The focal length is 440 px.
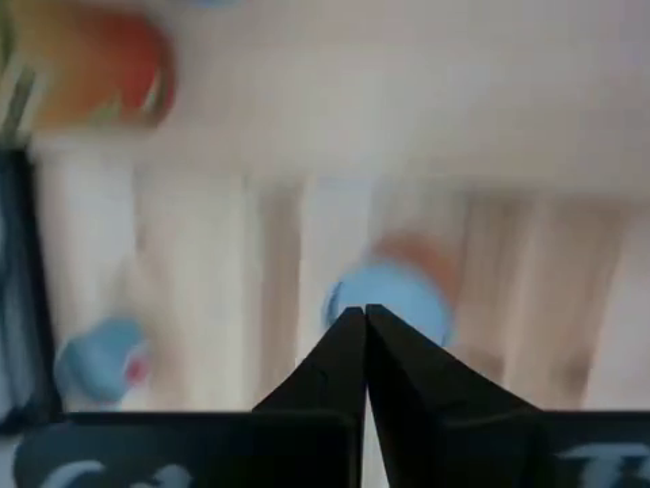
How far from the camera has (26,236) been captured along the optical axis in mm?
346

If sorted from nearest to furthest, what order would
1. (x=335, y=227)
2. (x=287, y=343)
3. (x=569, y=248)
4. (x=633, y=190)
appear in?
(x=633, y=190)
(x=569, y=248)
(x=335, y=227)
(x=287, y=343)

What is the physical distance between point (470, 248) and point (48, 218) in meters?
0.325

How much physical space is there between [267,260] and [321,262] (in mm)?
38

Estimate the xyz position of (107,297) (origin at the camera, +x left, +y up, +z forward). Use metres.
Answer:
(0.176, -0.043, 0.352)

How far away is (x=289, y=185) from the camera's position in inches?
10.84

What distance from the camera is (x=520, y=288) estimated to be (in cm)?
24.5

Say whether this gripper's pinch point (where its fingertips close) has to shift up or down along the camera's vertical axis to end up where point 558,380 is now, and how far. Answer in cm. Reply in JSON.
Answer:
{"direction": "down", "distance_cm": 5.8}

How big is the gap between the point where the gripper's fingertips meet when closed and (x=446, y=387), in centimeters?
4.6

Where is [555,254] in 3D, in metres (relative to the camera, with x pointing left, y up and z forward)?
(-0.123, -0.005, 0.234)

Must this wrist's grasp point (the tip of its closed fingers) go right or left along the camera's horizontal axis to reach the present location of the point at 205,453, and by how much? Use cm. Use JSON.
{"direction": "left", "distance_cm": 1.9}

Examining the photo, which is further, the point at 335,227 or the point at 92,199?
the point at 92,199

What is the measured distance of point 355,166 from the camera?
0.703ft

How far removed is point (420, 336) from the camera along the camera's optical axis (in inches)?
3.33

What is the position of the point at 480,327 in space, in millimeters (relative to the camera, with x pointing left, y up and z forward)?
(-91, -49, 258)

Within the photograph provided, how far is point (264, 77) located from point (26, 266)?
26.9 centimetres

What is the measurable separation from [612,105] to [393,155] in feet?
0.294

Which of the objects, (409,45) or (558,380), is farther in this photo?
(558,380)

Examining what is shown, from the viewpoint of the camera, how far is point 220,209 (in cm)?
29.6

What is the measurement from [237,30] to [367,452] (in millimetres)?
278

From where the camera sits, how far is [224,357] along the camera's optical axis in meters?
0.327

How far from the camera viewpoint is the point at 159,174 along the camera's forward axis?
306mm

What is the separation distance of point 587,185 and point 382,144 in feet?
0.292

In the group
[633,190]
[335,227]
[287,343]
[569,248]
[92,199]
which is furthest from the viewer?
[92,199]

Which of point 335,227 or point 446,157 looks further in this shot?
point 335,227

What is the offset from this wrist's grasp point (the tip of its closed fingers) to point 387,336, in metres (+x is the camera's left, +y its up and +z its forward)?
(-0.003, 0.002, -0.024)

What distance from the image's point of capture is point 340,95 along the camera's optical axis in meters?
0.209
